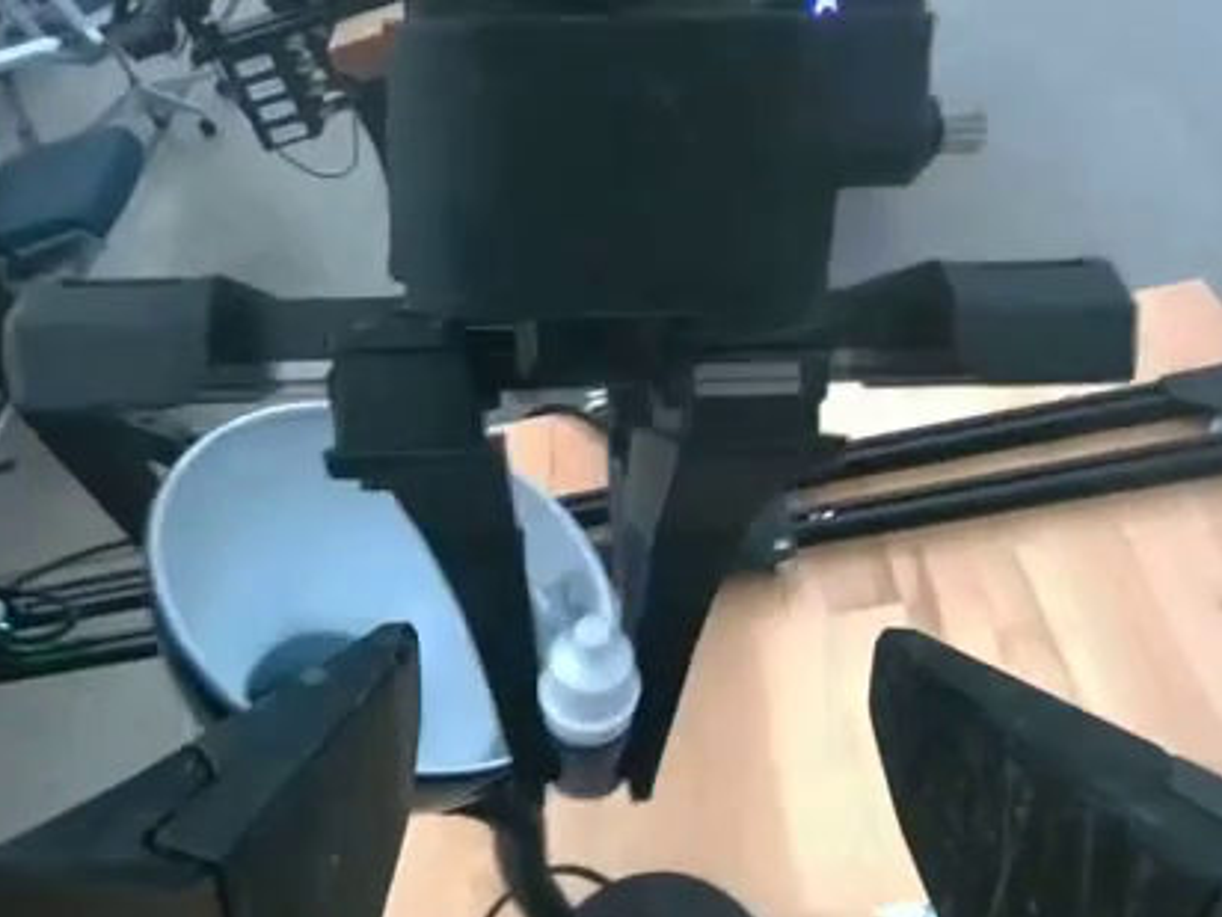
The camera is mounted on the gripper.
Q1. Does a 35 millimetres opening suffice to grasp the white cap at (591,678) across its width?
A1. Yes

